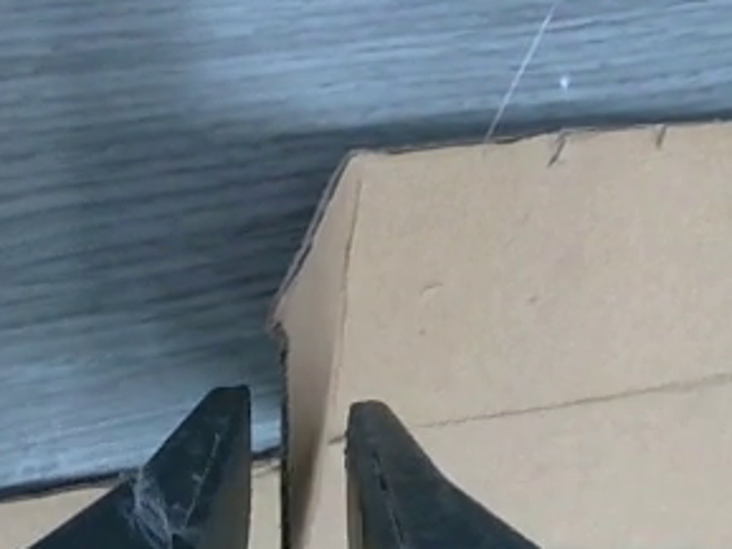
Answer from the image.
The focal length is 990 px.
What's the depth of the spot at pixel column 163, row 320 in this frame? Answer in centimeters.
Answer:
Around 17.0 centimeters.
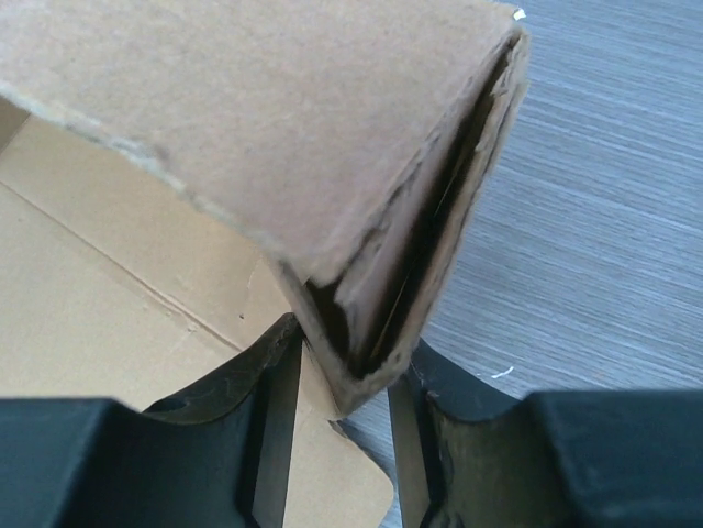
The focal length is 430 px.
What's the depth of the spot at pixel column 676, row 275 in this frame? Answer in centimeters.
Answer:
Around 22.4 centimeters.
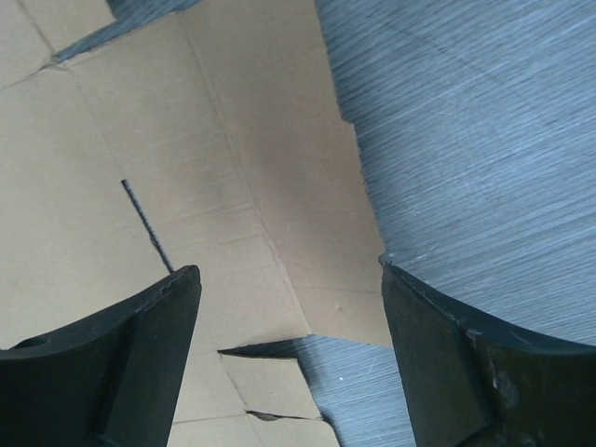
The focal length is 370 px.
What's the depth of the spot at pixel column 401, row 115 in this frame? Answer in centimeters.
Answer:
Around 16.0 centimeters.
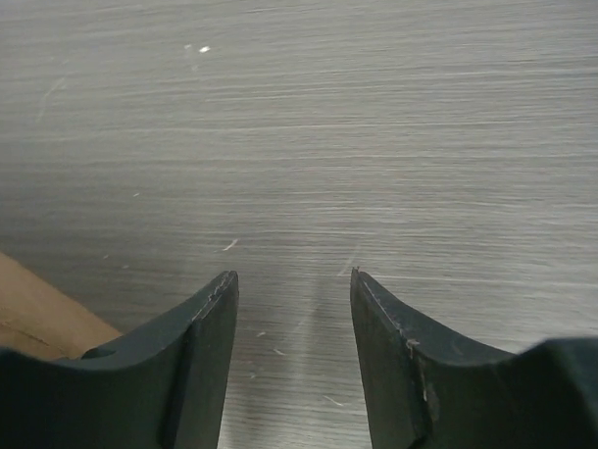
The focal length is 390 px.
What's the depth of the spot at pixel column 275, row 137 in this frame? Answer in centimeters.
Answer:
Around 32.8 centimeters.
